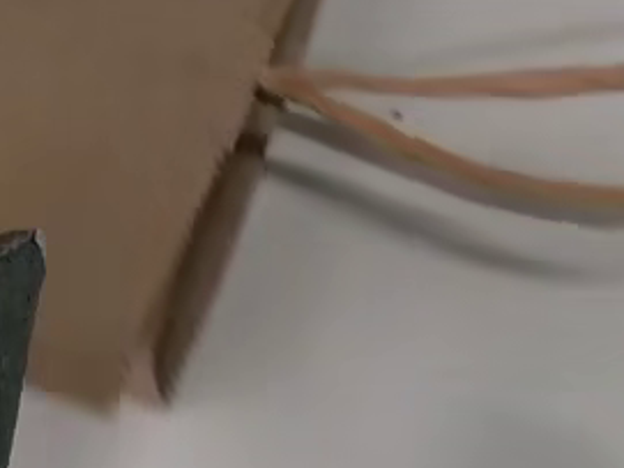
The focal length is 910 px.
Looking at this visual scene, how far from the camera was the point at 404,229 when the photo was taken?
0.152 m

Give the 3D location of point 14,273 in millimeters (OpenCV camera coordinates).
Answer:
(-31, 4, 93)

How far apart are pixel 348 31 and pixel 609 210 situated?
2.37 inches

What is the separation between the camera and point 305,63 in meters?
0.173

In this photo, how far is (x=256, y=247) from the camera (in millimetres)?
160

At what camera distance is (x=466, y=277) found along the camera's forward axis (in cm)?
14.5

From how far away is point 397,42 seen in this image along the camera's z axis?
168 millimetres

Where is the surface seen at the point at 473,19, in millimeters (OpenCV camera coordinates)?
(29, -39, 165)

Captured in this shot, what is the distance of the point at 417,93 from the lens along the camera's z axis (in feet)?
0.532

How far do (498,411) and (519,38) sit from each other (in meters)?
0.066

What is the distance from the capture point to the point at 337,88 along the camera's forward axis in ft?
0.551

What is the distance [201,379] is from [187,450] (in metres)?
0.012

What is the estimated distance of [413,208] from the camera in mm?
153

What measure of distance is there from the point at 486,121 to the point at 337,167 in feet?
0.088

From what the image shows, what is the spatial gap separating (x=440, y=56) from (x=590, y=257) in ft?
0.153

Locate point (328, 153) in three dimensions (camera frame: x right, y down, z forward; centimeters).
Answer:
(0.3, -1.5, 16.4)

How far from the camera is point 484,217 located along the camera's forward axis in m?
0.149

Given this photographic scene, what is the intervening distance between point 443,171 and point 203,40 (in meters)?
0.048
